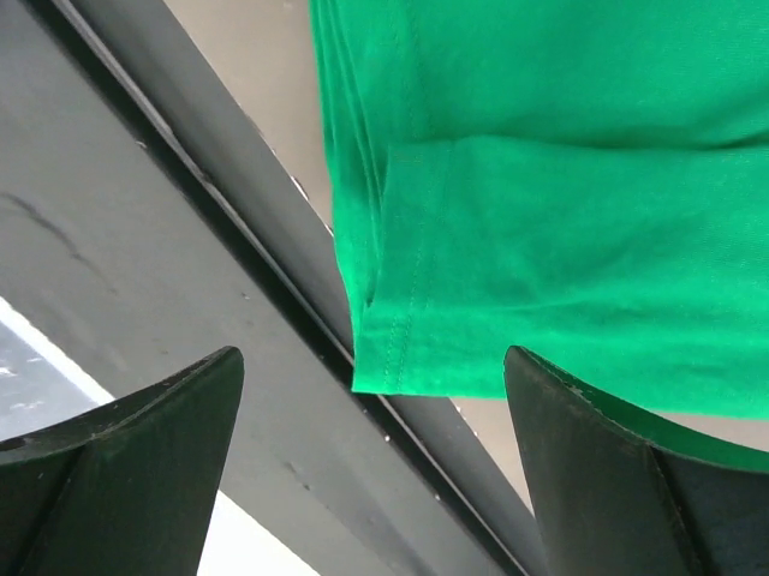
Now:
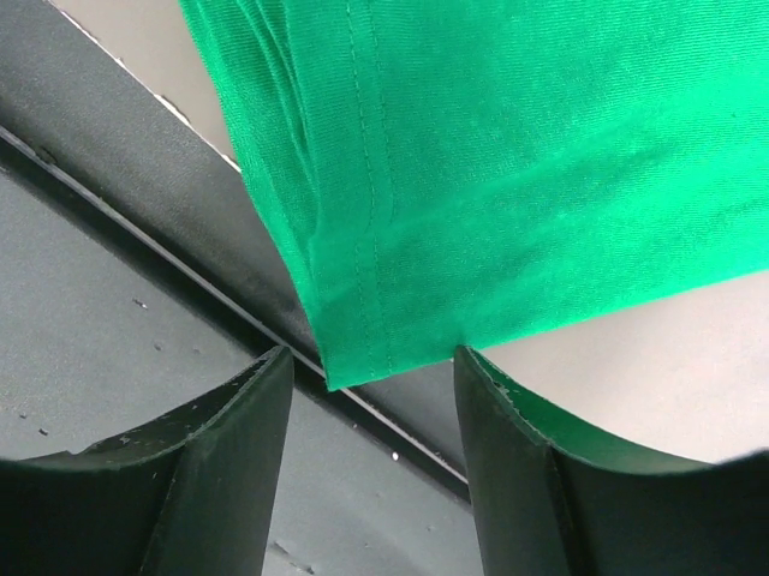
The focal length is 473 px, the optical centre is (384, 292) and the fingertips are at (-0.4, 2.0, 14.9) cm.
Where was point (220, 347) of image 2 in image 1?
[290, 335]
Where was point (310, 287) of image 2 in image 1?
[359, 323]
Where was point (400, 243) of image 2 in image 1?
[429, 317]
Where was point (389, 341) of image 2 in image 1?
[400, 375]
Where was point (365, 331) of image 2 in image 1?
[386, 364]
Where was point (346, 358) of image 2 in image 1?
[368, 376]
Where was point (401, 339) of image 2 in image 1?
[410, 375]
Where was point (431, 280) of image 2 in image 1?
[444, 345]
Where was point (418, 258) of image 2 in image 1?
[439, 330]
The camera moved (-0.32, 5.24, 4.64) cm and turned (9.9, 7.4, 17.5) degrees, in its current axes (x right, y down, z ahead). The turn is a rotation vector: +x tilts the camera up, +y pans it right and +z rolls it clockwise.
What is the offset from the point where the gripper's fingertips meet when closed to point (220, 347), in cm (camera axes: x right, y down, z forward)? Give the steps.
In image 1: (290, 335)
Lens distortion: small
Without the rotation = (290, 335) rotated by (-9.9, -7.4, -17.5) degrees = (252, 460)
Shift in y = 460 - 347 = 113 px
Pixels from centre = 460 - 292 = 168 px
Depth = (focal length * move down - pixels from centre * move ahead) / shift = (473 * 5.24 - 168 * 4.64) / 113 = (2478.52 - 779.52) / 113 = 1699 / 113 = 15.0 cm
Right of the camera = (x - centre x) * depth / focal length = (220 - 384) * 15.0 / 473 = -5.2 cm
Down from the camera = (y - centre y) * depth / focal length = (347 - 292) * 15.0 / 473 = 1.7 cm
Offset = (right, down, depth) - fingertips = (-5.2, 1.7, 15.0) - (-0.4, 2.0, 14.9) = (-4.8, -0.3, 0.1) cm
If I closed now, would that point be between the fingertips? maybe
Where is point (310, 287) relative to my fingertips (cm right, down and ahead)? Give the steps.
In image 1: (359, 323)
Lens distortion: small
Without the rotation = (359, 323) rotated by (-9.9, -7.4, -17.5) degrees = (320, 423)
Shift in y = 423 - 287 = 136 px
Pixels from centre = 423 - 292 = 131 px
Depth = (focal length * move down - pixels from centre * move ahead) / shift = (473 * 5.24 - 131 * 4.64) / 136 = (2478.52 - 607.84) / 136 = 1870.68 / 136 = 13.8 cm
Right of the camera = (x - centre x) * depth / focal length = (310 - 384) * 13.8 / 473 = -2.2 cm
Down from the camera = (y - centre y) * depth / focal length = (287 - 292) * 13.8 / 473 = -0.1 cm
Offset = (right, down, depth) - fingertips = (-2.2, -0.1, 13.8) - (-0.4, 2.0, 14.9) = (-1.8, -2.1, -1.1) cm
If I closed now, would that point be between the fingertips? no
